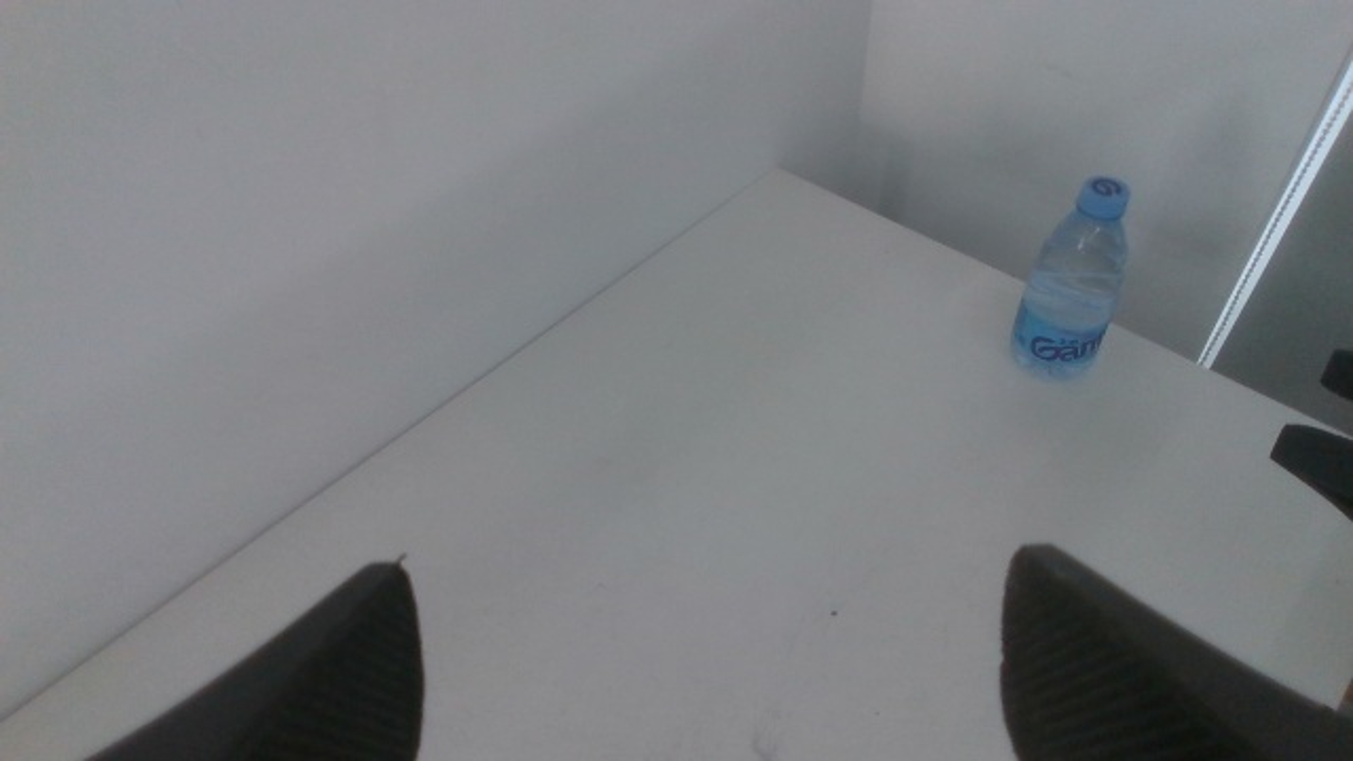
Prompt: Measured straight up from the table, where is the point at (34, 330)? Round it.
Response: 24 cm

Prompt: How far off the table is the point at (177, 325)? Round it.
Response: 20 cm

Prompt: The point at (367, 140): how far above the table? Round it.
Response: 25 cm

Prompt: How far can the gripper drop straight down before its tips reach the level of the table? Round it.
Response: 46 cm

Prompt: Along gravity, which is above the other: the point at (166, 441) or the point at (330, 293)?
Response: the point at (330, 293)

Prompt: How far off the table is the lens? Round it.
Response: 57 cm

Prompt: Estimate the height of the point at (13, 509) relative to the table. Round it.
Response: 15 cm

